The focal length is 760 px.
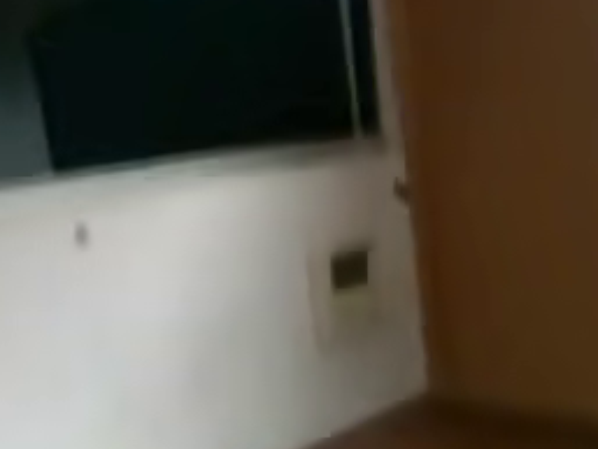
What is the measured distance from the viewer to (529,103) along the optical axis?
1.052m

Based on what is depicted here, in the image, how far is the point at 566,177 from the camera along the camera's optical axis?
1.033 m

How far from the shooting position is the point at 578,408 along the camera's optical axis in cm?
106.0

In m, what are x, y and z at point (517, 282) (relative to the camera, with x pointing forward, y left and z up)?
(1.093, -0.286, -0.082)

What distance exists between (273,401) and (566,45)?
56.0 cm

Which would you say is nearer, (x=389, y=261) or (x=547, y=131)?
(x=547, y=131)

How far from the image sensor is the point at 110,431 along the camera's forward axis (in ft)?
2.515

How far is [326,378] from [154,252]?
0.334 metres

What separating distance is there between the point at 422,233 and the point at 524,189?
165 mm

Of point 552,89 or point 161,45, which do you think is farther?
point 552,89

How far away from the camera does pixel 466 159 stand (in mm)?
1117

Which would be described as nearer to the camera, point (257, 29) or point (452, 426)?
point (257, 29)

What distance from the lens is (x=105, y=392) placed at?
766mm

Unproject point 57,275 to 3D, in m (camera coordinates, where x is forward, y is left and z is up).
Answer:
(0.728, 0.242, -0.050)

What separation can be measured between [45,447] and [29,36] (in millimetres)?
409

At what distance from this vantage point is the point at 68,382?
2.402 feet

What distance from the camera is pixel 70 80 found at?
75.8 centimetres

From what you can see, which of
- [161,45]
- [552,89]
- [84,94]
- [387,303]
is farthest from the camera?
[387,303]

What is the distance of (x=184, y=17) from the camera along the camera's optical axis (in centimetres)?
87.6

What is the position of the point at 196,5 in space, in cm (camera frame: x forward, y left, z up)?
(88.9, 12.1, 25.1)

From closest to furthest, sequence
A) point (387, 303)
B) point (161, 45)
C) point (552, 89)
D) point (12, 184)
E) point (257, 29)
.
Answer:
point (12, 184), point (161, 45), point (257, 29), point (552, 89), point (387, 303)

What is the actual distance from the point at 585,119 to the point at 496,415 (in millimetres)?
417

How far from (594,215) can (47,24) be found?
2.269 feet
